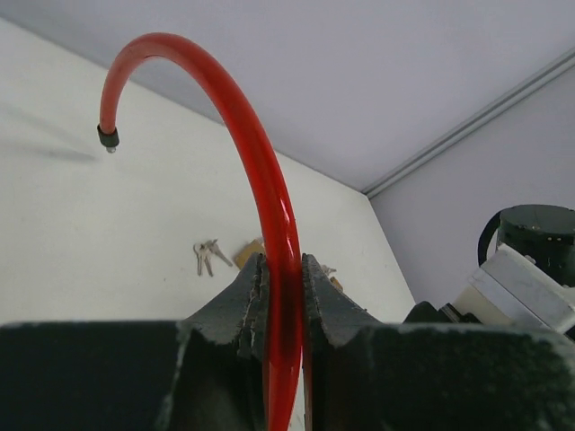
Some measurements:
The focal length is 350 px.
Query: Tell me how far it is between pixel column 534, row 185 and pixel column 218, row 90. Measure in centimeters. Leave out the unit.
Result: 82.8
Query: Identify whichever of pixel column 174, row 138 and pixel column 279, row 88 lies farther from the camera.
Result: pixel column 279, row 88
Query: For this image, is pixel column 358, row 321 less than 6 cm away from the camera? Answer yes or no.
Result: no
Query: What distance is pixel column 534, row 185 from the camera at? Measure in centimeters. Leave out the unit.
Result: 74.5
